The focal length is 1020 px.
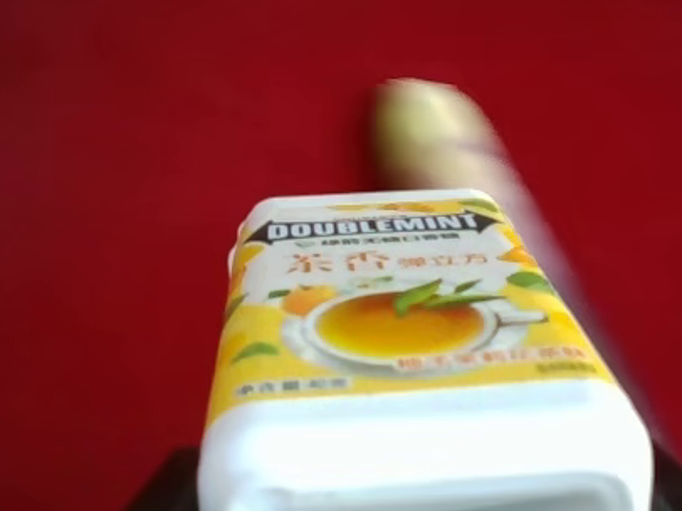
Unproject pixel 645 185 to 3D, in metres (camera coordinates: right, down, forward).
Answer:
(0.107, -0.024, 0.357)

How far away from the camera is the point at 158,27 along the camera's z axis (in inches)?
11.42

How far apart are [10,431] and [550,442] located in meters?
0.21

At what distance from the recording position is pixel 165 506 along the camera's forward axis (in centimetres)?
9.3

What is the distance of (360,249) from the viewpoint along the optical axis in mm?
117

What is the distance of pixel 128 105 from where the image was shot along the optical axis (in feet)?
0.93

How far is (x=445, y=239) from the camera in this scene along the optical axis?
0.392ft

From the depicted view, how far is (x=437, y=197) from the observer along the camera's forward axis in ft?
0.44

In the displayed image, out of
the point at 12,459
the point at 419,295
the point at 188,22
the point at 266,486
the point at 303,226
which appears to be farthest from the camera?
the point at 188,22

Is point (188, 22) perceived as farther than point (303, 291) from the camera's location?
Yes

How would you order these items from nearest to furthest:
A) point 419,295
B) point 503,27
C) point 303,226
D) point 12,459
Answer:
point 419,295, point 303,226, point 12,459, point 503,27

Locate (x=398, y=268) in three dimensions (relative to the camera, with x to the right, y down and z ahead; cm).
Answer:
(0.6, 0.1, 11.2)

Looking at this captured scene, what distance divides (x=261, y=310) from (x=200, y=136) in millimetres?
195

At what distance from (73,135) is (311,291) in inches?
7.37

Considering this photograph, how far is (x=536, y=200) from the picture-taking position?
33.7 centimetres

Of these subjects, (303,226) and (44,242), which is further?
(44,242)

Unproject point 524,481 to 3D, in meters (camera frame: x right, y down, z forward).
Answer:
(0.015, 0.018, 0.082)

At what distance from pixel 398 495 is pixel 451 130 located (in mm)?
241

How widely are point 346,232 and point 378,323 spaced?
26 millimetres

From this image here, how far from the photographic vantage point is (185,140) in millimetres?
290

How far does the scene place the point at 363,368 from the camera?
0.298ft

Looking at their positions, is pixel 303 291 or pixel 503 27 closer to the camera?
pixel 303 291

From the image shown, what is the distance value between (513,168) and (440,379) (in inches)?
10.00
